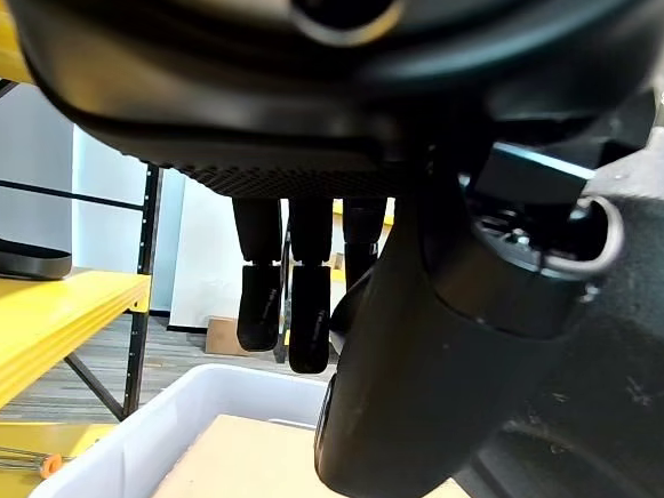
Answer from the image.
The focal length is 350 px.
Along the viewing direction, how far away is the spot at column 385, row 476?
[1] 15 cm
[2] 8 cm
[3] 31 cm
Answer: [2] 8 cm
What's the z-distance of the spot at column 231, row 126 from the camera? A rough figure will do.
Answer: 5 cm.
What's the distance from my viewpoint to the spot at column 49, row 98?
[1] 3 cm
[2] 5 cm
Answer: [2] 5 cm
